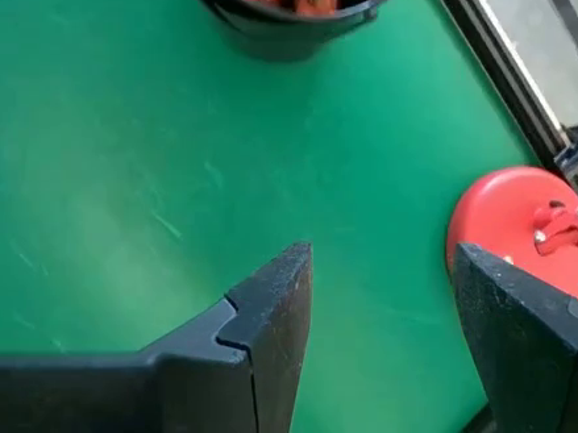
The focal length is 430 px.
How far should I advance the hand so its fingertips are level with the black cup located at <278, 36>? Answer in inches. The black cup located at <278, 36>: 7.2 in.
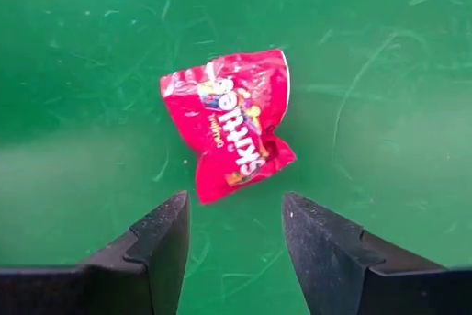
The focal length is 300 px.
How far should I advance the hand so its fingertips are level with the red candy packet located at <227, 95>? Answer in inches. The red candy packet located at <227, 95>: 2.2 in.
